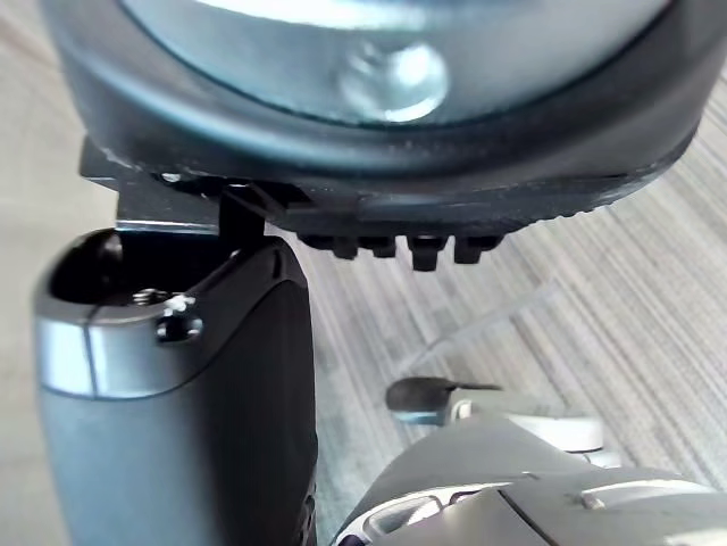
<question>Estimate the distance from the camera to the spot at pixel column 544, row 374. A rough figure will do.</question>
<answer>52 centimetres.</answer>
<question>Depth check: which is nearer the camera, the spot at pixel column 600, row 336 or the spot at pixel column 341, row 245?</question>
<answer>The spot at pixel column 341, row 245.</answer>
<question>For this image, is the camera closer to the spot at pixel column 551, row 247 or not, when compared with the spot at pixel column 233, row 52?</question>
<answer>No.</answer>
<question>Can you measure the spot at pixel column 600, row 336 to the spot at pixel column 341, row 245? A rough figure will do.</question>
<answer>56 centimetres.</answer>
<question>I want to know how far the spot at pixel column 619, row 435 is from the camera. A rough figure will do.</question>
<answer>49 centimetres.</answer>
